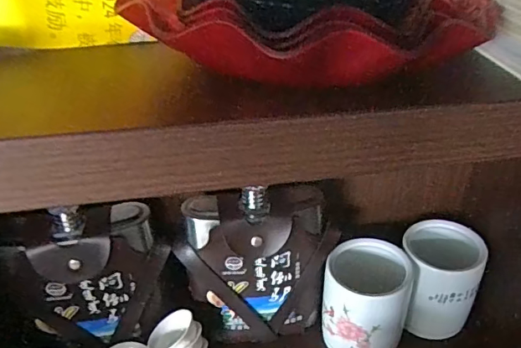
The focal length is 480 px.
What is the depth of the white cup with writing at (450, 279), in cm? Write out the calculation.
Opposite edges: (442, 219), (442, 340)
Physical span: about 14.8 cm
Span in pixels = 340 - 219 = 121 px
Depth = focal length * physical span / span in pixels = 480 * 14.8 / 121 = 58.7 cm
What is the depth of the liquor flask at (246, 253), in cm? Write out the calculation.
Opposite edges: (174, 247), (336, 246)
Physical span: about 17.9 cm
Span in pixels = sqrt((336 - 174)^2 + (247 - 246)^2) = 162 px
Depth = focal length * physical span / span in pixels = 480 * 17.9 / 162 = 53.0 cm
